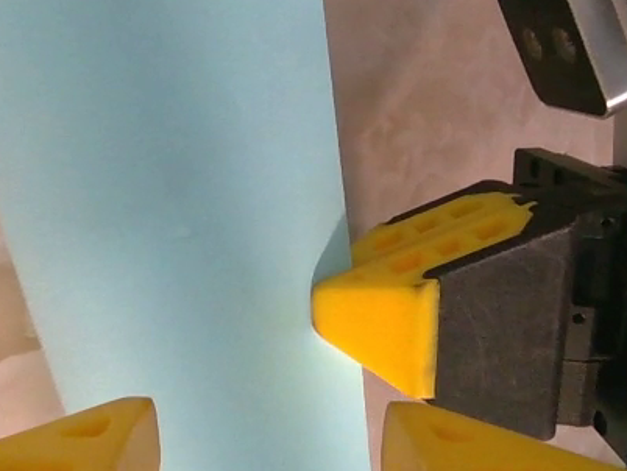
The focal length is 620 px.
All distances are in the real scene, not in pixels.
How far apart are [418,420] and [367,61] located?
0.167 meters

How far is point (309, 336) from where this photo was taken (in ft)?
0.594

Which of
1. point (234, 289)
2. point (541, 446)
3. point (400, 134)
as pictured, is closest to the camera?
point (541, 446)

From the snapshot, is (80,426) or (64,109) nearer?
(80,426)

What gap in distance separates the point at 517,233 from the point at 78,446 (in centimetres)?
11.6

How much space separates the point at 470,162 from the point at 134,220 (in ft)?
0.564

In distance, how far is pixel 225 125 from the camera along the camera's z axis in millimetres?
161

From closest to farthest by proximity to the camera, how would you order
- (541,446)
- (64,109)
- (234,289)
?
1. (541,446)
2. (64,109)
3. (234,289)

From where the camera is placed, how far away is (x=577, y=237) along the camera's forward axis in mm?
152

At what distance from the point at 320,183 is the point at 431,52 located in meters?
0.109

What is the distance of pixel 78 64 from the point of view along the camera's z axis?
0.145 m

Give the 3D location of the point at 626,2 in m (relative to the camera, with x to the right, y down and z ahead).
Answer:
(0.072, -0.054, 0.143)

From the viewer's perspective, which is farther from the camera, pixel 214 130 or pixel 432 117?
pixel 432 117

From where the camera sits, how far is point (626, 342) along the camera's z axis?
0.164 metres

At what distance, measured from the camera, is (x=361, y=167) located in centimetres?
22.8

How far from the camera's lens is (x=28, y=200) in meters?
0.143

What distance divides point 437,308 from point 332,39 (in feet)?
0.356

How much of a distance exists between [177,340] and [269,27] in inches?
3.49

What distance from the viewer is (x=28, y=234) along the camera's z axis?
145 millimetres

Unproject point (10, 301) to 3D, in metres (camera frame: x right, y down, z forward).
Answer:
(-0.073, 0.016, 0.144)

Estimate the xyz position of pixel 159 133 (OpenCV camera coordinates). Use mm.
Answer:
(-40, -26, 154)

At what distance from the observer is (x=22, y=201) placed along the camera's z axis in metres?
0.143

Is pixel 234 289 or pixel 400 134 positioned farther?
pixel 400 134
